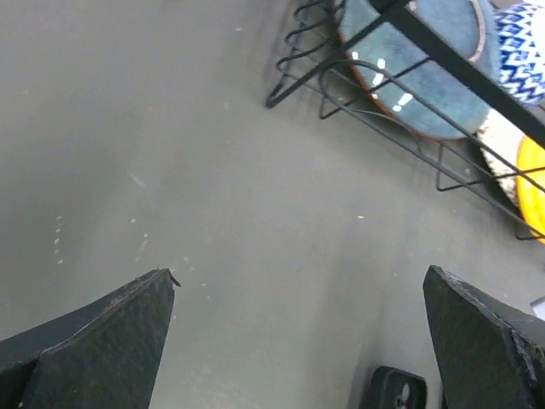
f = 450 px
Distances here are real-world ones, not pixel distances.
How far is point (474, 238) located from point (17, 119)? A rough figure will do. 16 in
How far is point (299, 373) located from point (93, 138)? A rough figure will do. 8 in
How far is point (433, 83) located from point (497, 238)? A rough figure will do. 8 in
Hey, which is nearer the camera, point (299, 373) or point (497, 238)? point (299, 373)
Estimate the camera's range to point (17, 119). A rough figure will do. 11 in
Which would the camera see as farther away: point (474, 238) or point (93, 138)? point (474, 238)
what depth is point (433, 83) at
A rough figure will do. 15 in
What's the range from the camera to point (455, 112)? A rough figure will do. 15 in
